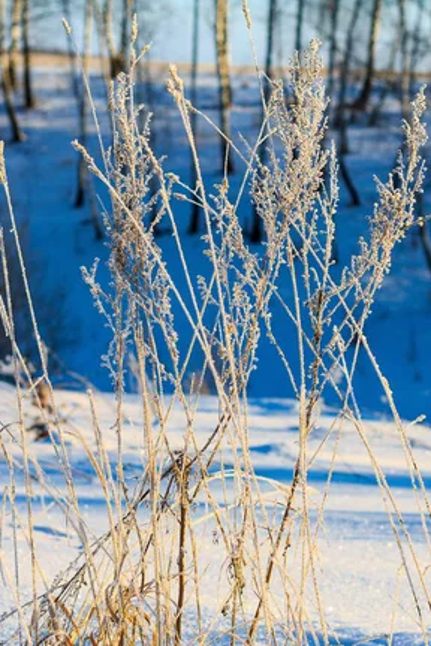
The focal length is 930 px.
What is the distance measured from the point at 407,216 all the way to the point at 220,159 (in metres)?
17.6

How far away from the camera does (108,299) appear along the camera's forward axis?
1.31 m

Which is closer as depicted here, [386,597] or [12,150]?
[386,597]

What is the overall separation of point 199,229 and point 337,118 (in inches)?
148

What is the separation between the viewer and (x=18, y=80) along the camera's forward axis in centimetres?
2508

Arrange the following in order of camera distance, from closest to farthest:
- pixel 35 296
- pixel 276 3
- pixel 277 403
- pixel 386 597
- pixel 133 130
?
pixel 133 130
pixel 386 597
pixel 277 403
pixel 35 296
pixel 276 3

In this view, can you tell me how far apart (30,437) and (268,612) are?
3.41 metres

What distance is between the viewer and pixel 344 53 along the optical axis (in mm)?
15224

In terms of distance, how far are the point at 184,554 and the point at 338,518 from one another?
1.64 meters

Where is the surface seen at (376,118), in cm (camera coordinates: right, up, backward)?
(341, 432, -2010)

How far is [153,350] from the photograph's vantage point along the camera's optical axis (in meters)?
1.33

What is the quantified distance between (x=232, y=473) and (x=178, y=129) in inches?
840

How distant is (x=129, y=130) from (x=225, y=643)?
3.78 ft

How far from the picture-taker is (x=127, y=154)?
125 cm

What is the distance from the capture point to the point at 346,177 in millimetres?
16554

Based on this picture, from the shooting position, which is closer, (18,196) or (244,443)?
(244,443)

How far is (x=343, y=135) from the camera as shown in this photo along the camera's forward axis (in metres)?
16.9

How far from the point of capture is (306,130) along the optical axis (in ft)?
4.06

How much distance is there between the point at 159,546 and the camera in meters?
1.36

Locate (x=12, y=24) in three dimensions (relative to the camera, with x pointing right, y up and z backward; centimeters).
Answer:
(-417, 612, -1931)

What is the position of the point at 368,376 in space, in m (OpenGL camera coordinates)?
(1.97, -0.69, -12.01)

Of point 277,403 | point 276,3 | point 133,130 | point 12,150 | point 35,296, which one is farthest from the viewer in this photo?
point 12,150
